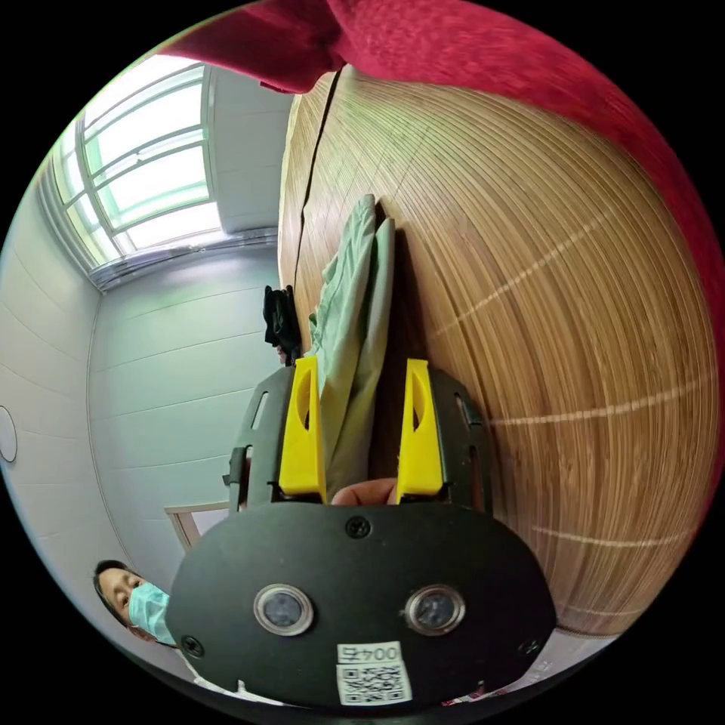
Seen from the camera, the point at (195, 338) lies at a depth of 2.0 m.
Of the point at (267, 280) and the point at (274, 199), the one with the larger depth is the point at (267, 280).
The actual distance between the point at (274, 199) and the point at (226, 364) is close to 2.1 m.
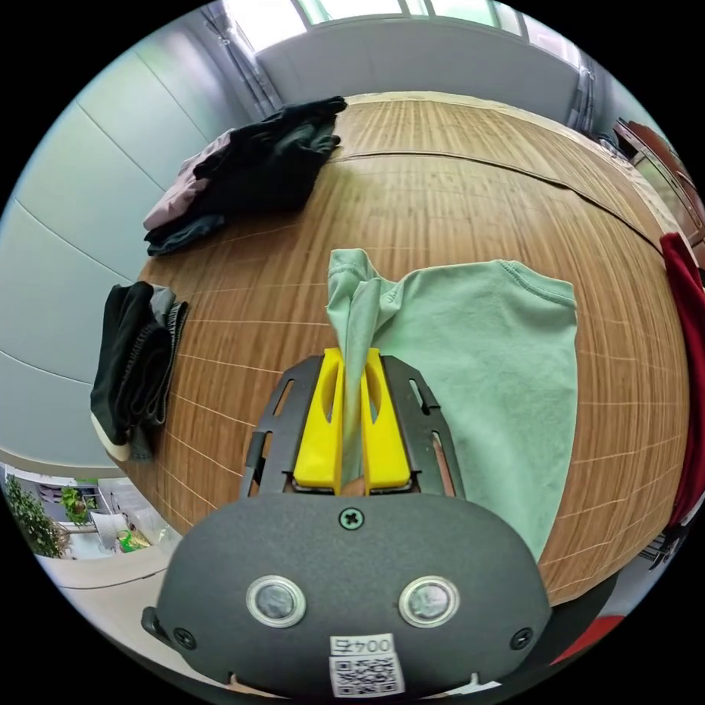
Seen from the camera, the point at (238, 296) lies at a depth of 0.3 m.
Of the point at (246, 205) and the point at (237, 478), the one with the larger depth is the point at (246, 205).
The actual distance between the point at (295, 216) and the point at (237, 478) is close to 0.5 m.
